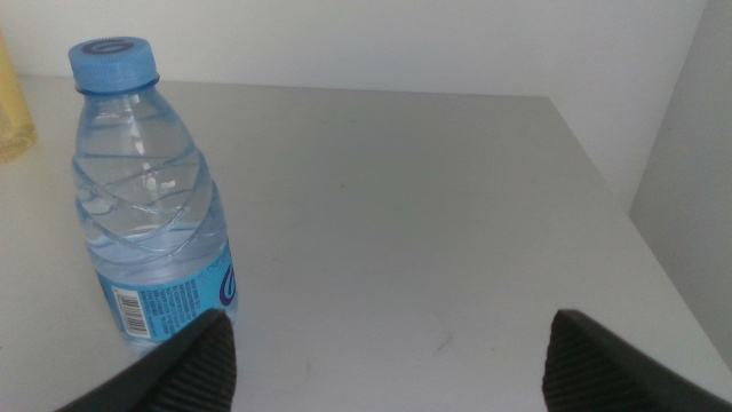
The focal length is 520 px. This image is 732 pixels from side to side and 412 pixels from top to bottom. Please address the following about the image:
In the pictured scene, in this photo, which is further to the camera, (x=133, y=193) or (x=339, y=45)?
(x=339, y=45)

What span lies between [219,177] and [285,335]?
0.610ft

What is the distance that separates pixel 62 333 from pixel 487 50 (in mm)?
487

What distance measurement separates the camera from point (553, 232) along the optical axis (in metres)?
0.387

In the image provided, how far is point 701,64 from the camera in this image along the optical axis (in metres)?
0.550

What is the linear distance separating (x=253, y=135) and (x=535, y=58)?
32.6cm

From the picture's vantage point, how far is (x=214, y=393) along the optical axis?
0.104 metres

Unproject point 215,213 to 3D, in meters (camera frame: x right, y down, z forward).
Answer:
(-0.074, 0.004, 0.253)

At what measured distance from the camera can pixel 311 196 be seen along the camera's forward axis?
0.416m

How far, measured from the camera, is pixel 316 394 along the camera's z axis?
265mm

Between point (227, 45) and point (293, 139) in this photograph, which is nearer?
point (293, 139)

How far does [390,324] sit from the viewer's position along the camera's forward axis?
0.305 metres

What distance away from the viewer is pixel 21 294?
314 millimetres

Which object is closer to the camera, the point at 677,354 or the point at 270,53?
the point at 677,354

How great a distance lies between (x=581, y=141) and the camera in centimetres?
64.4

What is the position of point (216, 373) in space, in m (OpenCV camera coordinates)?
(-0.030, 0.034, 0.105)

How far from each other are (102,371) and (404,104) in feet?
1.322
